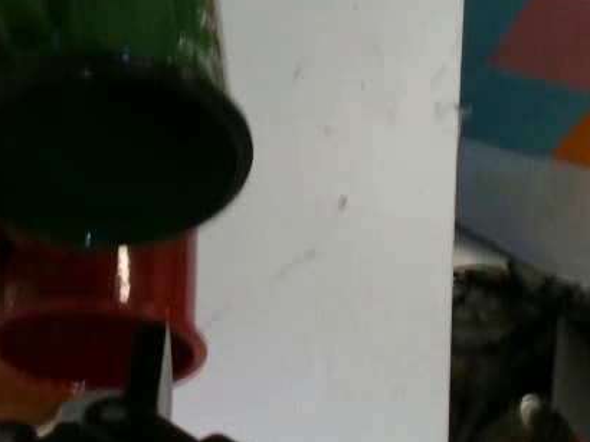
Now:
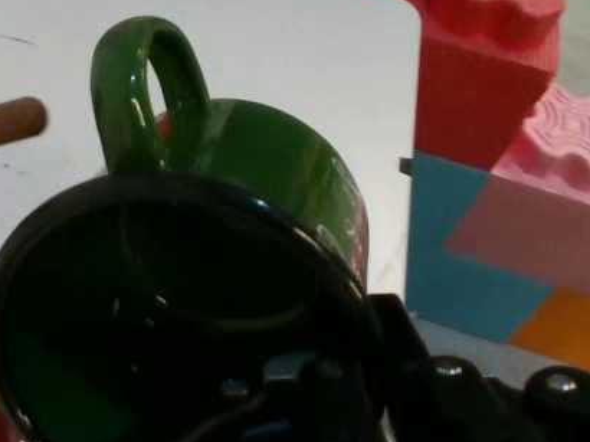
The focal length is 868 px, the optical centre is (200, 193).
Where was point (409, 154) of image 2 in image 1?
out of view
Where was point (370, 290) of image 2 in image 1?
[428, 89]
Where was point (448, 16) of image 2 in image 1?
out of view
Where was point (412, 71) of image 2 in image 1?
out of view
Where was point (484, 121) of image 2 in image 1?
out of view
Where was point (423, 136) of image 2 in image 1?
out of view
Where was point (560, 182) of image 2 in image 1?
out of view
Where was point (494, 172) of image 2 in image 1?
out of view
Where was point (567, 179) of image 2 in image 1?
out of view
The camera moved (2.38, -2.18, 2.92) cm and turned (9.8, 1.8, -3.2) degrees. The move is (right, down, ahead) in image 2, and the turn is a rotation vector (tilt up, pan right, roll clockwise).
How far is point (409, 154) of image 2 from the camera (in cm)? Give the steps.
Same point in image 1: out of view, so can't triangulate
Depth by eye: about 61.5 cm
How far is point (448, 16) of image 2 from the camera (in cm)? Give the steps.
Same point in image 1: out of view, so can't triangulate
Depth by eye: about 84.8 cm
